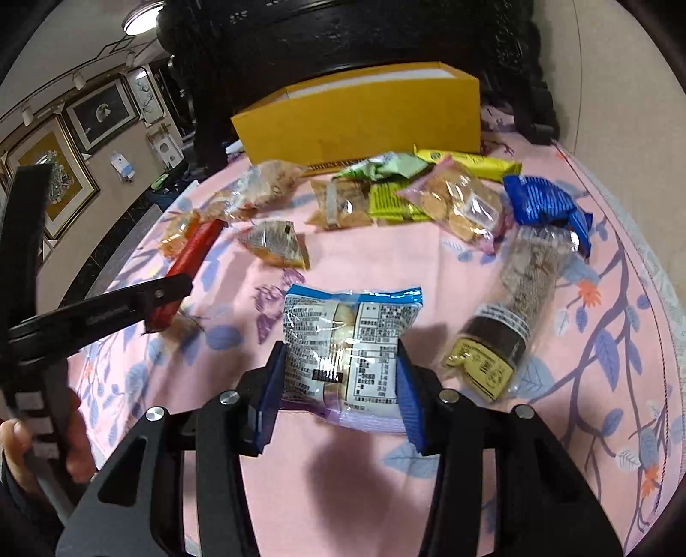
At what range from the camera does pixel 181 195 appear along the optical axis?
1.613 feet

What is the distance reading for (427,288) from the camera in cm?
19.2

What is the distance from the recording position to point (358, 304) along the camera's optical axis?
0.386 ft

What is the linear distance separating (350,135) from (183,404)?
13.45 inches

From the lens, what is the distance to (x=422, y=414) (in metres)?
0.07

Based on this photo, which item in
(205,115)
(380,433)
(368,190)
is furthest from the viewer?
(205,115)

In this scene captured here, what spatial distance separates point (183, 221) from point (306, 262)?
21.3 cm

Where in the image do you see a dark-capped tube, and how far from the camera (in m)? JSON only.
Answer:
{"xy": [510, 309], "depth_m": 0.132}

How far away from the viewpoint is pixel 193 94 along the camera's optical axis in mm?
386

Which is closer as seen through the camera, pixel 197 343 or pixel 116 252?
pixel 197 343

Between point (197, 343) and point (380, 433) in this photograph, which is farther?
point (197, 343)

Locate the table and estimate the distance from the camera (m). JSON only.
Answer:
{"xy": [386, 261], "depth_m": 0.219}

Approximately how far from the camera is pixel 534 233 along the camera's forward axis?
0.544 ft

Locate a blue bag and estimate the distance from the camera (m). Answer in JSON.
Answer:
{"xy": [545, 202], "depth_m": 0.168}

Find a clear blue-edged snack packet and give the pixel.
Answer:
(347, 343)

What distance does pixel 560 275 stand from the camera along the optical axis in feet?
0.54

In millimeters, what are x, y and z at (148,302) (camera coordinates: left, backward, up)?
(120, -133, -14)

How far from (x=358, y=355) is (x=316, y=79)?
0.53 meters

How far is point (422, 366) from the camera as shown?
15.5 centimetres

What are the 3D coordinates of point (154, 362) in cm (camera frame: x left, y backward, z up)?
(18.5, -20.5, -8.1)

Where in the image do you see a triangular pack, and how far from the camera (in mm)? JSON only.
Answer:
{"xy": [277, 244], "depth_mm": 226}

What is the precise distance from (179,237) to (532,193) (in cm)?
40.0
